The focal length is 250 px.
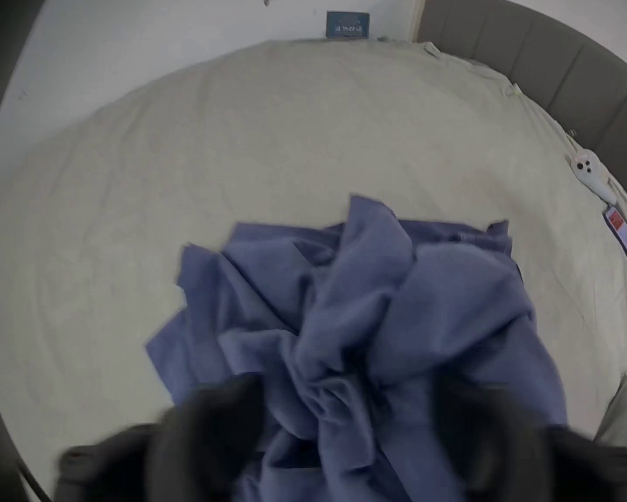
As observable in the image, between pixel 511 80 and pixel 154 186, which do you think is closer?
pixel 154 186

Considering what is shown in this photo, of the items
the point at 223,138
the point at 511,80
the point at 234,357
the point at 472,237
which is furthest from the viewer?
the point at 511,80

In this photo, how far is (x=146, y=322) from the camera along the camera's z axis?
17.6 cm

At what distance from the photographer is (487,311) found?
10.7 cm

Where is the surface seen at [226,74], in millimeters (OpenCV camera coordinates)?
(-213, -403, 461)

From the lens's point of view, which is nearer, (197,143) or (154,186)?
(154,186)

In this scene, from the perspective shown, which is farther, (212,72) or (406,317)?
(212,72)

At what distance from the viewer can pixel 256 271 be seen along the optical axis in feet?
0.607

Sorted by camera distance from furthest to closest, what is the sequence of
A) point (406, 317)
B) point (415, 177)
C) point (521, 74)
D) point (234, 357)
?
point (521, 74) > point (415, 177) > point (234, 357) > point (406, 317)

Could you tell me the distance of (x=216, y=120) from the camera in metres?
0.325

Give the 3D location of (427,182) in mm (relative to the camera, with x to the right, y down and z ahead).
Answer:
(124, -78, 248)

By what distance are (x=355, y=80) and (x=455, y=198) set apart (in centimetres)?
31.8

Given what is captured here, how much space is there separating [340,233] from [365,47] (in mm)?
738

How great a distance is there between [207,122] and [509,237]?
42.5cm

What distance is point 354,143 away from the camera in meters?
0.281

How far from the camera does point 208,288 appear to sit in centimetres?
18.8

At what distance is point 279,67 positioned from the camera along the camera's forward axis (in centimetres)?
45.7

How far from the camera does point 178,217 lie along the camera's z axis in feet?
0.753

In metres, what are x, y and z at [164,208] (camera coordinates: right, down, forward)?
(-0.162, -0.046, 0.237)

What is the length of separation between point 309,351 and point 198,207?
0.191 meters

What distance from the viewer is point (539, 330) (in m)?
0.158

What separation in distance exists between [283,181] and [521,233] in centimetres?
27.2

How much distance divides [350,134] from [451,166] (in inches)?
5.21
